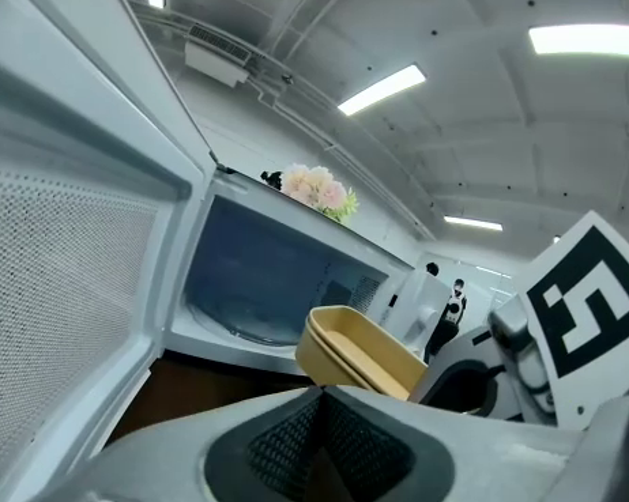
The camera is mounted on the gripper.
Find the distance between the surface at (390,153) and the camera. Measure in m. Looks like 3.328 m.
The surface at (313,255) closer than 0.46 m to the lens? Yep
